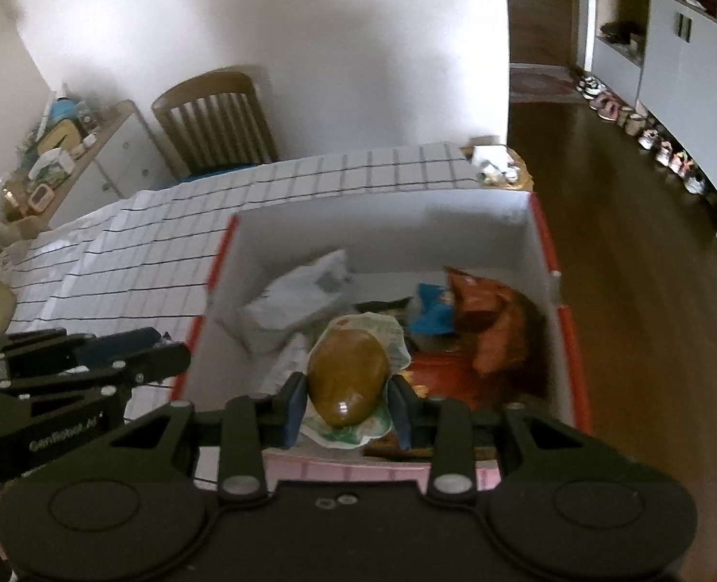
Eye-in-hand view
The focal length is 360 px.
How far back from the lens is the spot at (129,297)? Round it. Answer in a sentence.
I'd say 46 centimeters.

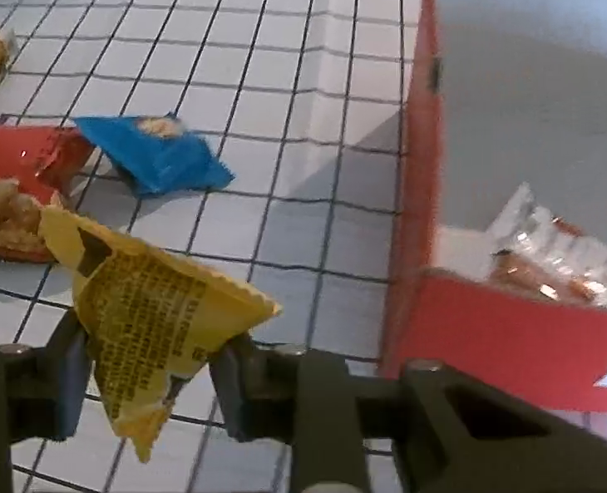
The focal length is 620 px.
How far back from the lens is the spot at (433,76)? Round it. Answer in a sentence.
I'd say 29 centimeters.

